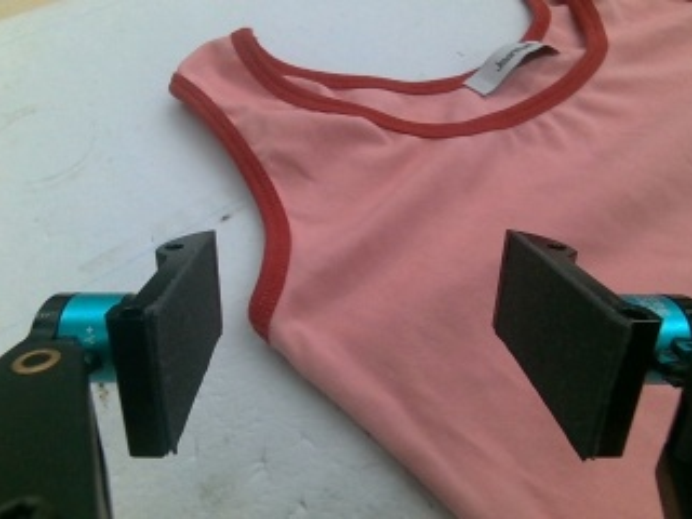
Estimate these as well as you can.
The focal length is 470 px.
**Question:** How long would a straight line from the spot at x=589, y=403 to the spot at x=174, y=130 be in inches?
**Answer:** 7.8 inches.

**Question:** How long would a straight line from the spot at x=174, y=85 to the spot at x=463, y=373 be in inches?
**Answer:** 7.0 inches.

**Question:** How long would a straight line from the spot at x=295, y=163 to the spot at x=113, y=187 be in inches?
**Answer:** 3.1 inches.

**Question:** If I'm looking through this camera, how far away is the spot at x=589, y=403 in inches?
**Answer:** 3.1 inches.

